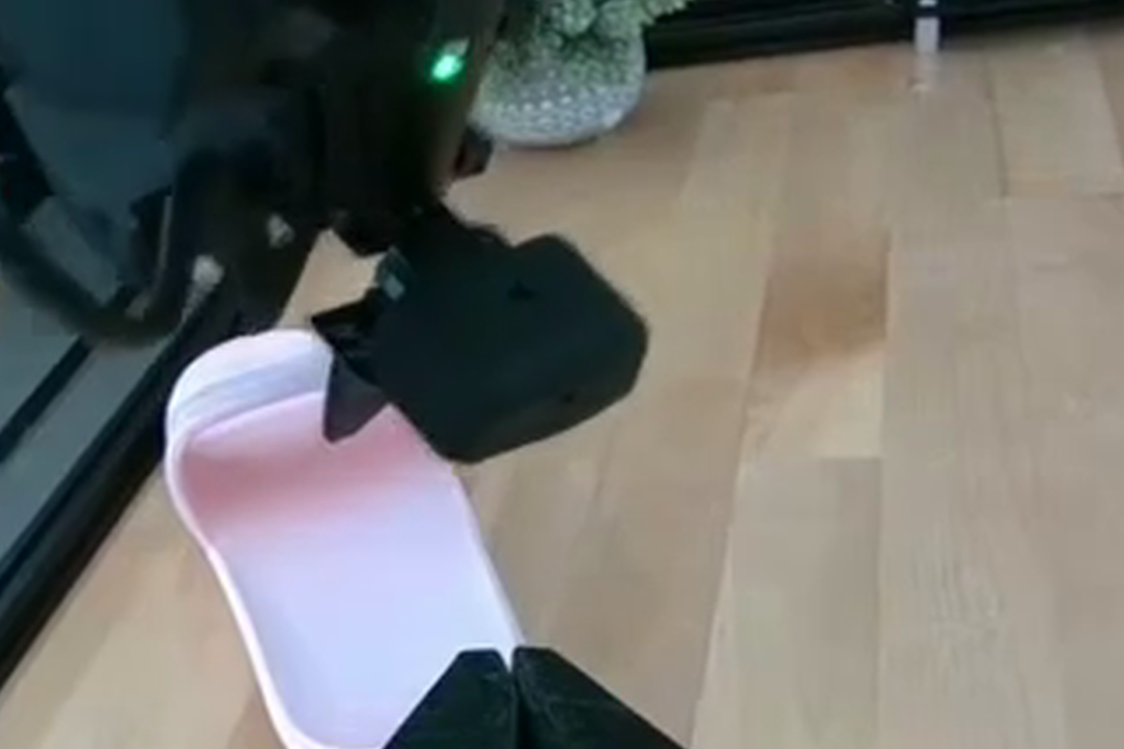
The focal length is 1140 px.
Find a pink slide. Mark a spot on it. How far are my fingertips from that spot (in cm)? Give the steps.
Where the fingertips would meet: at (511, 699), depth ≈ 11.0 cm
Pink slide: at (330, 523), depth ≈ 40.2 cm
Ahead = object depth − fingertip depth = 40.2 − 11.0 = 29.2 cm
Right of the fingertips ≈ -3.7 cm
Down from the fingertips ≈ -1.1 cm
Straight-line distance = √(ahead² + right² + down²) = √(29.2² + (-3.7)² + (-1.1)²) = 29.5 cm
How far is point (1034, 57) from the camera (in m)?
0.576
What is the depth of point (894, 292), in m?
0.455
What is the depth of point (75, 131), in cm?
23.0
